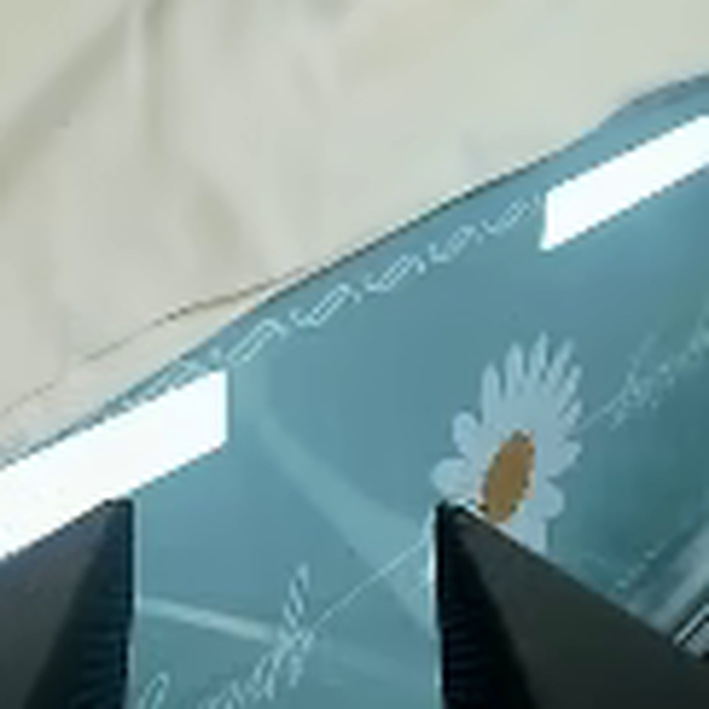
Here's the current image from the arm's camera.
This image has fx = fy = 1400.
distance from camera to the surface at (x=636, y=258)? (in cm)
58.3 cm.

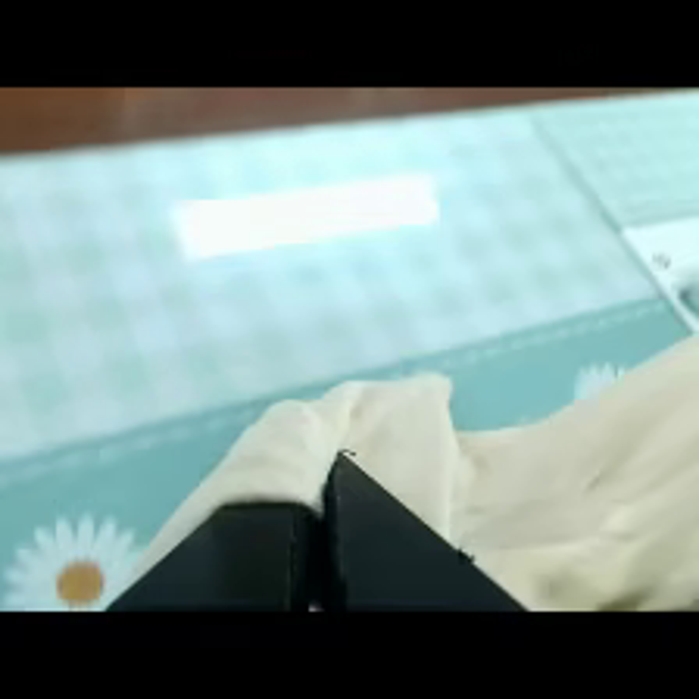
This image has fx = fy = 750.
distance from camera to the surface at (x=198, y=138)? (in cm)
91.2 cm.

